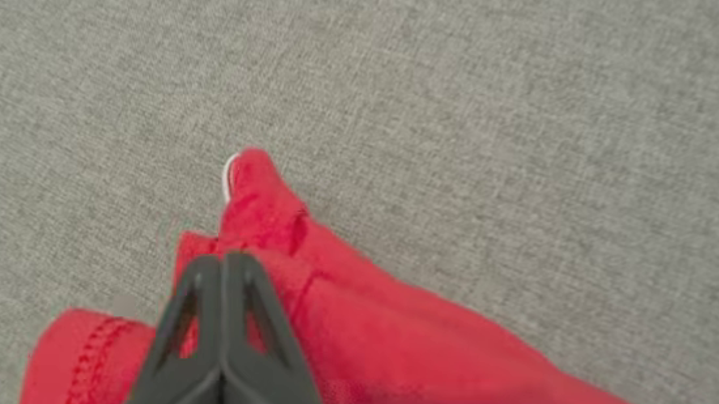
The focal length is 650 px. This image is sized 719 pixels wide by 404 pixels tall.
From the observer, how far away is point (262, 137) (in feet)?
0.561

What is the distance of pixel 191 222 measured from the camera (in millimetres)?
167

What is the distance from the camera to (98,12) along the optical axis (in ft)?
0.625

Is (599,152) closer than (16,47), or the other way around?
(599,152)

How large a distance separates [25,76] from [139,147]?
0.050 metres

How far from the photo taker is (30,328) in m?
0.165

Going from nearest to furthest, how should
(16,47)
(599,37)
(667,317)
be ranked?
(667,317) < (599,37) < (16,47)

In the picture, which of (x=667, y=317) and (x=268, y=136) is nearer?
(x=667, y=317)

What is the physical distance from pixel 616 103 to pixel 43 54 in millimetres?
158

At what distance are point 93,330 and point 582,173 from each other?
0.112m

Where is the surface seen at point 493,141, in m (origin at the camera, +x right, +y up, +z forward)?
(0.030, 0.014, 0.165)

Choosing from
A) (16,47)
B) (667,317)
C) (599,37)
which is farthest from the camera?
(16,47)

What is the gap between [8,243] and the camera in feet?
0.566

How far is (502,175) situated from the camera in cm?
16.2

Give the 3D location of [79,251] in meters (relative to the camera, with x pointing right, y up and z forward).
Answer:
(-0.077, -0.014, 0.169)

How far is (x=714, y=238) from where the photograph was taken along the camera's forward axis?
154 mm

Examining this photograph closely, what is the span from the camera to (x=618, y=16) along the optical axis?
17.1 centimetres

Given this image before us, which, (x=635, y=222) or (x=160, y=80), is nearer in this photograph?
(x=635, y=222)

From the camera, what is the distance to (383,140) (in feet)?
0.549

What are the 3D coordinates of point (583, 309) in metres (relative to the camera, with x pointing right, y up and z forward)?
(0.046, -0.023, 0.152)

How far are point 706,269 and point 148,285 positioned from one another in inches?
4.91

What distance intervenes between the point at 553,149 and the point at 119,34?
123 millimetres

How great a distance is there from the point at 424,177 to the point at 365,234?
2.0cm
